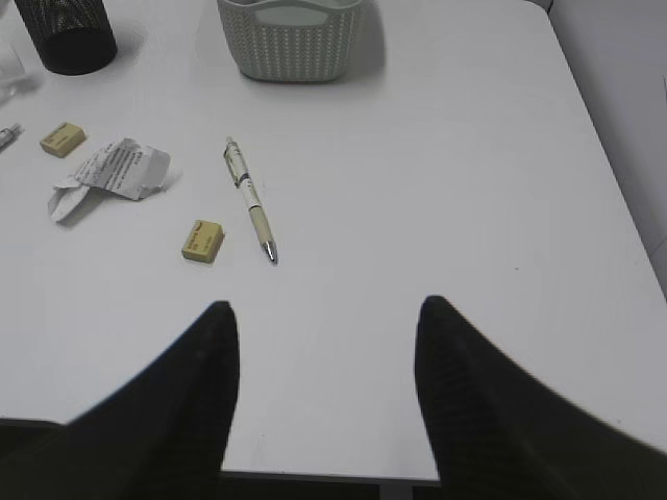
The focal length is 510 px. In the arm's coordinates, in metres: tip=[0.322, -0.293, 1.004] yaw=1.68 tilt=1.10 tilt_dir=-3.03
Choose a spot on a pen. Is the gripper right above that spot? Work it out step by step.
Pen: at (250, 197)
Going straight down, the gripper lands: below the image
Error right in the image ≈ -0.060 m
Error up in the image ≈ 0.238 m
Image right, in the arm's axes = (cos(yaw), sin(yaw)) = (cos(1.68), sin(1.68)) = (-0.109, 0.994)
Image up, in the arm's axes = (-sin(yaw), cos(yaw)) = (-0.994, -0.109)
Move = error right × image right + error up × image up = -0.060 × (-0.109, 0.994) + 0.238 × (-0.994, -0.109) = (-0.230, -0.086) m
New position = tip + move = (0.322, -0.293) + (-0.230, -0.086) = (0.092, -0.379) m
Length of the move = √((-0.230)² + (-0.086)²) = 0.246 m
Lined up (within 0.02 m)? 0.246 ≥ 0.02, so no
